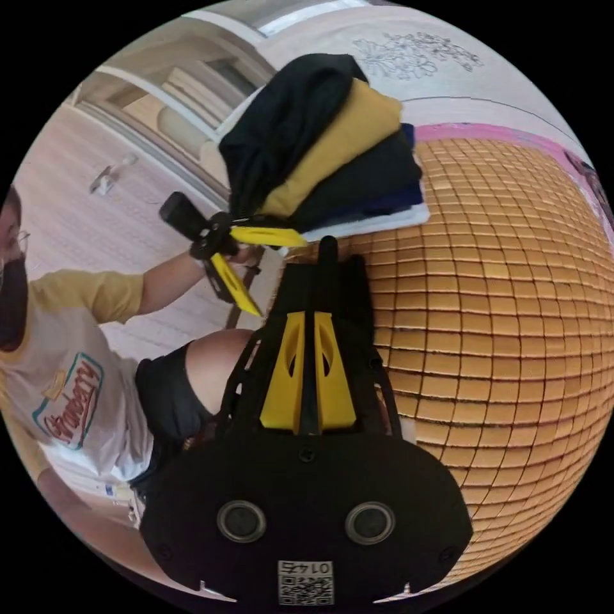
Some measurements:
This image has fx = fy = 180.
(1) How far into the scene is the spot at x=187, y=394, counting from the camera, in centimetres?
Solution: 24.8cm.
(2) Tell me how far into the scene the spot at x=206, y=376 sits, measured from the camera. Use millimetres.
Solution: 254mm.
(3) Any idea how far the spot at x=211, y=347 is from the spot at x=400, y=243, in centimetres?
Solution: 32.3cm.
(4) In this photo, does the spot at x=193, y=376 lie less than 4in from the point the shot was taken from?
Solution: Nope.
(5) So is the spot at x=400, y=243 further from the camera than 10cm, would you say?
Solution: Yep.
